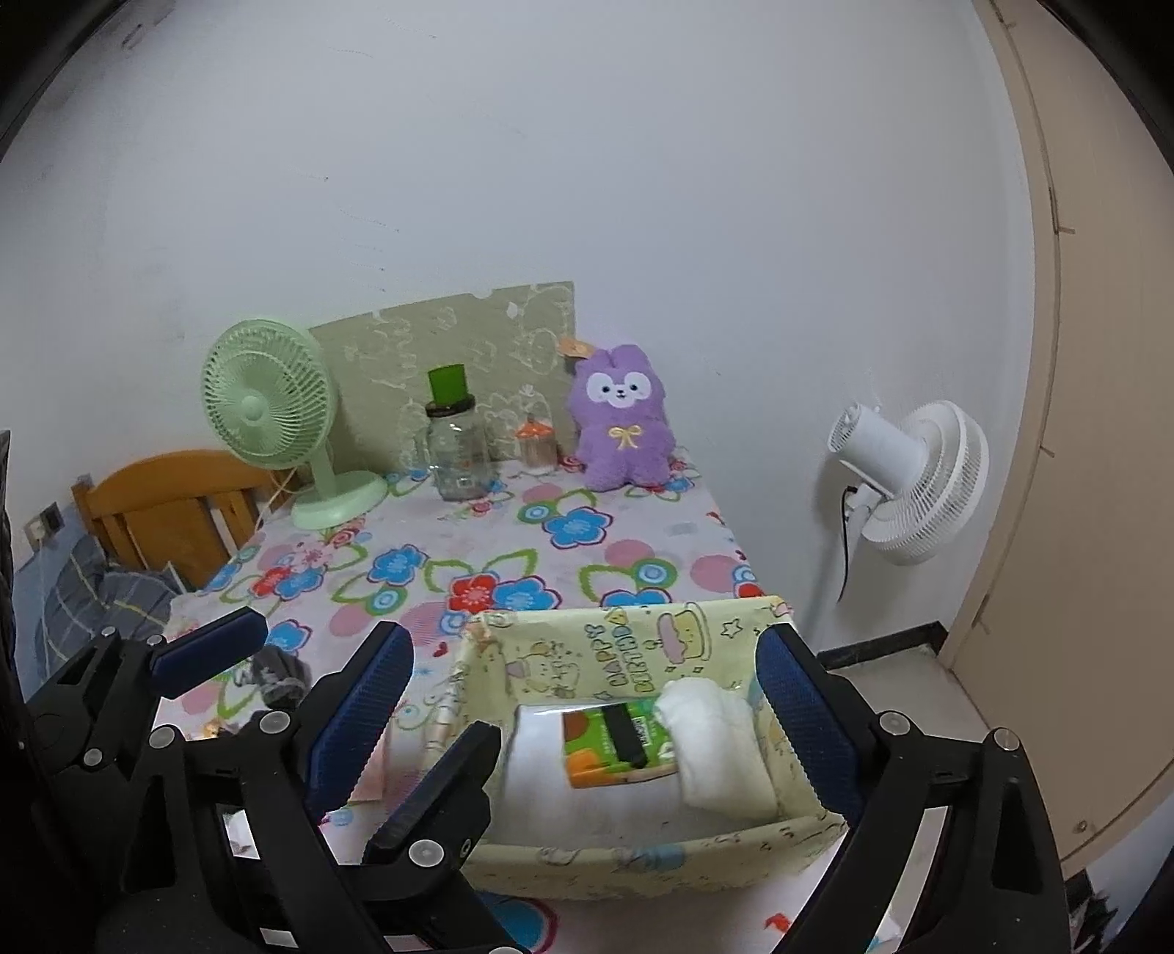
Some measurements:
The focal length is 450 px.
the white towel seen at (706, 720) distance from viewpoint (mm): 227
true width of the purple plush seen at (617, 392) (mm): 122
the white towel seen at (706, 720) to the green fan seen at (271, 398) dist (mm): 575
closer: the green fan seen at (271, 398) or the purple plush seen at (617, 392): green fan
